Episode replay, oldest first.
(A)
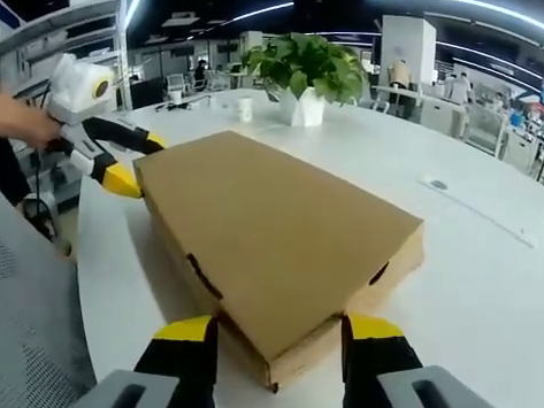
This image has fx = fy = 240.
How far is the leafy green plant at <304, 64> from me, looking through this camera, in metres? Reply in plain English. 0.575 meters from the camera.
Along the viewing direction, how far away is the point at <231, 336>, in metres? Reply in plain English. Its depth is about 0.112 meters.
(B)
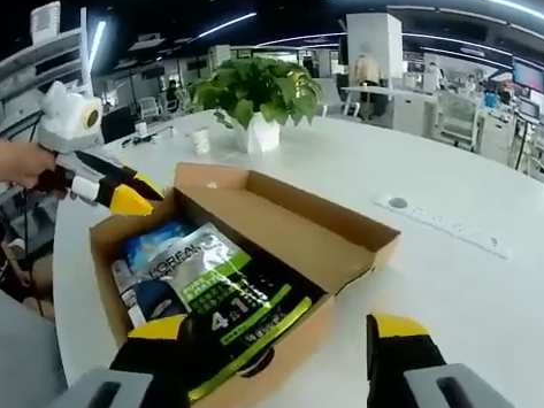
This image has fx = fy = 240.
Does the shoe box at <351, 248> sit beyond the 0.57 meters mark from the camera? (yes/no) no
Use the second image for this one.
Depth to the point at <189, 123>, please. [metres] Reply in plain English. Roughly 1.329 meters.
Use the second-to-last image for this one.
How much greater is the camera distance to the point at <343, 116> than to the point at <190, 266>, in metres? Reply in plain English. by 0.754 meters
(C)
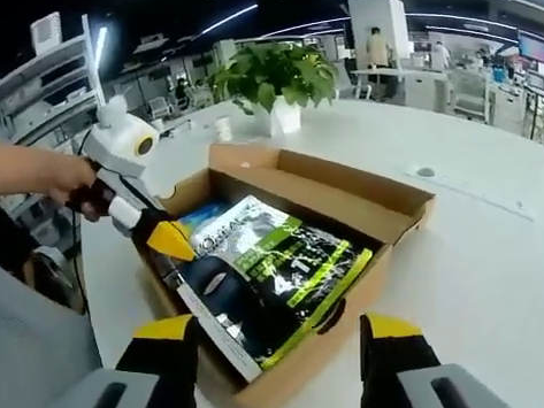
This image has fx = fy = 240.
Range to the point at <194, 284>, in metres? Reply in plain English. Maybe 0.204 meters.
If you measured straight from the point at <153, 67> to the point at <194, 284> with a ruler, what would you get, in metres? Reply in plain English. Around 6.989 meters, point to point.
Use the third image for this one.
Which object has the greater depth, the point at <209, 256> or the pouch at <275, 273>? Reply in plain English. Looks like the point at <209, 256>.
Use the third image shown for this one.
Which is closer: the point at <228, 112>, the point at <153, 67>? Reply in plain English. The point at <228, 112>, it seems.
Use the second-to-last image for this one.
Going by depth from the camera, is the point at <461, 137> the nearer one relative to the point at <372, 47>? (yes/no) yes
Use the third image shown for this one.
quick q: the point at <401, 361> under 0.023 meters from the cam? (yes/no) no
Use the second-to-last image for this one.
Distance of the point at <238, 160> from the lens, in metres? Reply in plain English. It's about 0.685 meters away.
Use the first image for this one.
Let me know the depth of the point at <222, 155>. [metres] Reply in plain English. I'd estimate 0.254 meters.
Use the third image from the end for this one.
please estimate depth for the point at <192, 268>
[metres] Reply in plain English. Estimated at 0.129 meters.
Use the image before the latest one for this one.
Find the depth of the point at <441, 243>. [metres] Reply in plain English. 0.317 meters.
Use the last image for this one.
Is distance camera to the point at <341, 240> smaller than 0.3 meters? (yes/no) yes
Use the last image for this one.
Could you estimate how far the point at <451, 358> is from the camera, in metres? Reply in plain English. 0.142 meters.
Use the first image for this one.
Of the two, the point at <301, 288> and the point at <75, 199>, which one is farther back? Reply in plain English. The point at <75, 199> is deeper.
